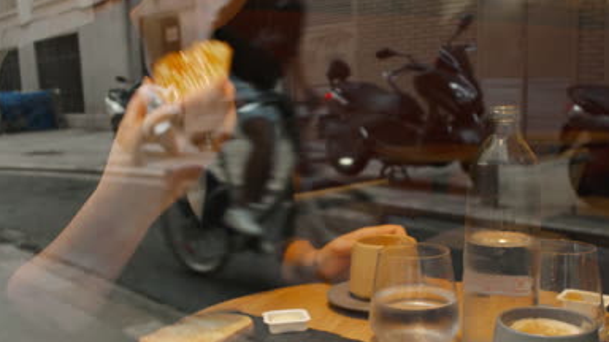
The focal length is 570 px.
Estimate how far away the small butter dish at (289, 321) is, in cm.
77.4
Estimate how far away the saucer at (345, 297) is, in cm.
86.9
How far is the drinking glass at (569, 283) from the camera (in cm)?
71.1
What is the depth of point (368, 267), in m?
0.85
